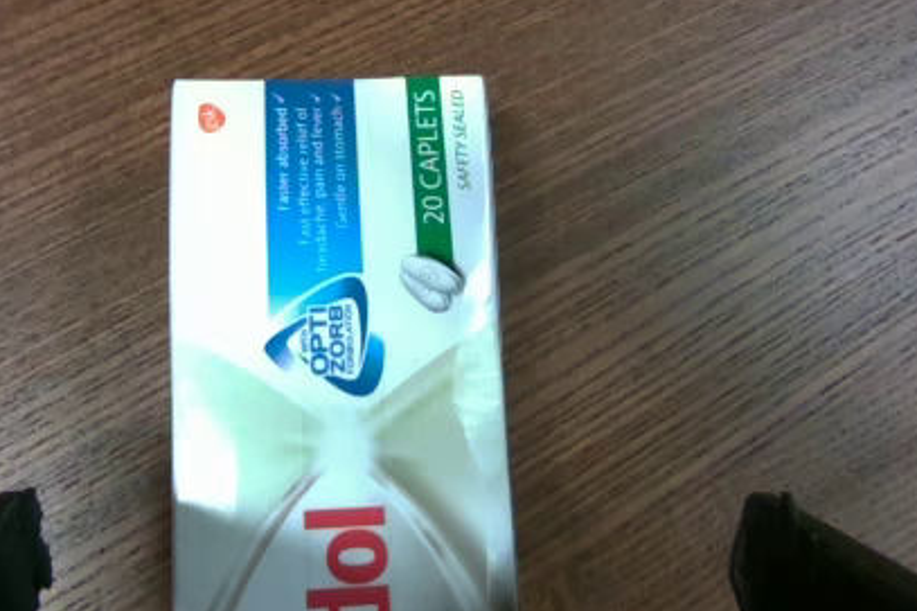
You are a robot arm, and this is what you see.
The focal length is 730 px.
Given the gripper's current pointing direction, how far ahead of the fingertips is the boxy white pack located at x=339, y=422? 1.6 cm in the pointing direction.
